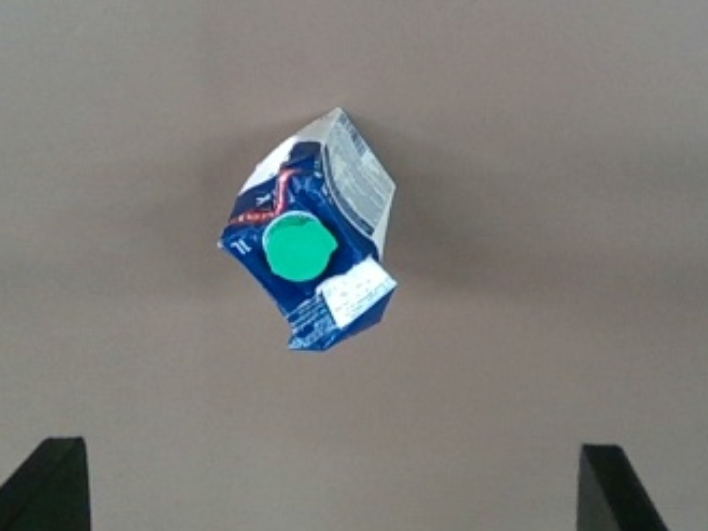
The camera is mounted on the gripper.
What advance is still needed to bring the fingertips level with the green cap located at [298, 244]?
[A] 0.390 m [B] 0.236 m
[B]
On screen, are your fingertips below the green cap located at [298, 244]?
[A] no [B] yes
[B]
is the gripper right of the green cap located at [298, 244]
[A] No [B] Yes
[B]
